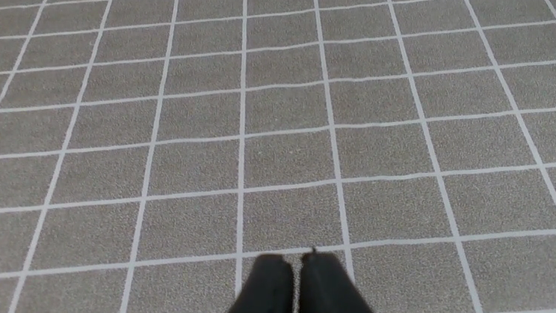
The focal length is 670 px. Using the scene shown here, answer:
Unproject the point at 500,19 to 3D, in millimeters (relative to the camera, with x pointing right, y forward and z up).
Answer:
(134, 406, 83)

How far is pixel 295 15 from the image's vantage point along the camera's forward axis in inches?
16.85

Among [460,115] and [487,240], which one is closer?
[487,240]

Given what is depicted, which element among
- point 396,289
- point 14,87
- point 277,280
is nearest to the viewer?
point 277,280

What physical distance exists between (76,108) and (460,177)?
21.0 cm

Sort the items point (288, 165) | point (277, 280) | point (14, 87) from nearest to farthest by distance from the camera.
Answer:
point (277, 280)
point (288, 165)
point (14, 87)

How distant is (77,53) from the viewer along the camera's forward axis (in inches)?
16.40

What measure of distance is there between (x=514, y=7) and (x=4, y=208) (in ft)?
1.028

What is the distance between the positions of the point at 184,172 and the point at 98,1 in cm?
18.7

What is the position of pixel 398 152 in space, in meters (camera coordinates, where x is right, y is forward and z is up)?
(0.059, 0.331, 0.002)

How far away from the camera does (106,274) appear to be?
292 mm

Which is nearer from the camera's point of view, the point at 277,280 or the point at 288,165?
the point at 277,280

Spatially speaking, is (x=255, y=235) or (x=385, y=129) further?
(x=385, y=129)

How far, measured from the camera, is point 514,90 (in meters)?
0.357

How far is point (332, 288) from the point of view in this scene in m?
0.101

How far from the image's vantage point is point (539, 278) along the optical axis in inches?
10.74

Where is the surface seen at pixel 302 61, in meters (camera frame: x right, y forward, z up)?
(0.014, 0.393, 0.056)

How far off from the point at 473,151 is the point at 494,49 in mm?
87

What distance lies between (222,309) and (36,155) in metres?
0.142

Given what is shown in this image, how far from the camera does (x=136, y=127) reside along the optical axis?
361mm

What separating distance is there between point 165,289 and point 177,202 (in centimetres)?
4.9

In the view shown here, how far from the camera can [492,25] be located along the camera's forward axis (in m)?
0.402

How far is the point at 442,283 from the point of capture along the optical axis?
27.5 cm
